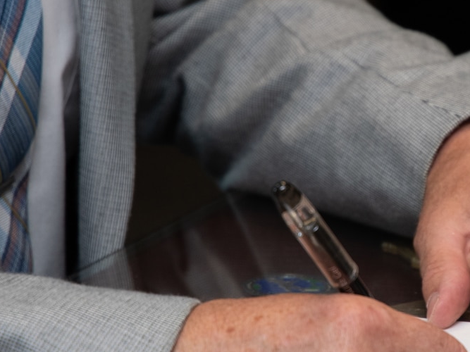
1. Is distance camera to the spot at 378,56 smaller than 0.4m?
no
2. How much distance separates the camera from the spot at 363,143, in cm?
~95.7cm
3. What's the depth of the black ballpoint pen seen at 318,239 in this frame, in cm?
~77.9cm
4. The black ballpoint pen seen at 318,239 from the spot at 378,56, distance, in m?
~0.229m
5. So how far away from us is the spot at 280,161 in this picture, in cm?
~99.4cm
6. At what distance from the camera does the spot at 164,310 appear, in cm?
~67.4cm
